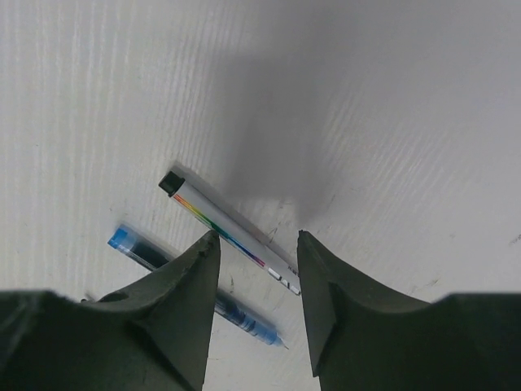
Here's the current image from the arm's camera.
required lateral move for the white marker pen near column 172, row 183 = left
the white marker pen near column 172, row 183 distance along gripper axis = 1.5 cm
